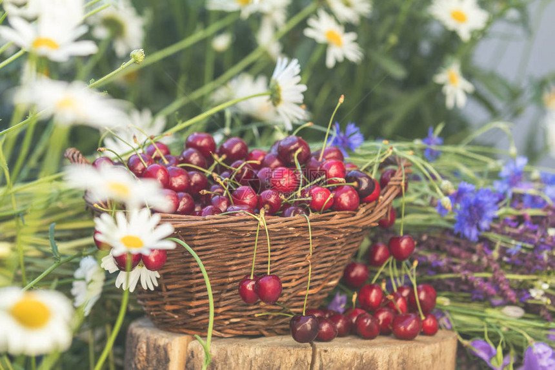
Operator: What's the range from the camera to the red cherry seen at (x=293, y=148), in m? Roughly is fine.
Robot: 0.52m
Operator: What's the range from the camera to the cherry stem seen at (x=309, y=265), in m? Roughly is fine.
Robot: 0.49m
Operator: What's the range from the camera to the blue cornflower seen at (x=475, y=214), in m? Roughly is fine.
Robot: 0.58m
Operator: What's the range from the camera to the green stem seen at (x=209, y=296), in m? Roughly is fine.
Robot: 0.42m
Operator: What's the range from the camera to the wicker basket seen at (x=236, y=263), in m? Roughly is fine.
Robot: 0.49m
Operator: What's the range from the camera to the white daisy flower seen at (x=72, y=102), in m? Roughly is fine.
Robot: 0.36m
